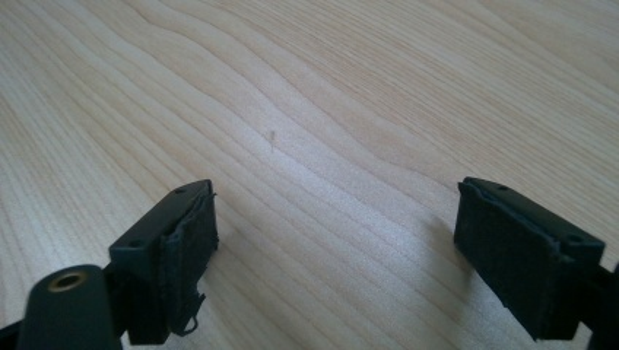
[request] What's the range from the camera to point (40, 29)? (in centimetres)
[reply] It's roughly 15.4 centimetres from the lens.
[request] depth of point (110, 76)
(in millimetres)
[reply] Roughly 139 millimetres.
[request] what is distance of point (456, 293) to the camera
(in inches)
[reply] Approximately 3.8 inches.
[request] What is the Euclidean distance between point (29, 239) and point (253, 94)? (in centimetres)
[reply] It's about 9.4 centimetres.
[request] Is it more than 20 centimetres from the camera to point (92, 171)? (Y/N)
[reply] N.
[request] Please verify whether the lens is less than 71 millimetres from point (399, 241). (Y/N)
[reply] N.
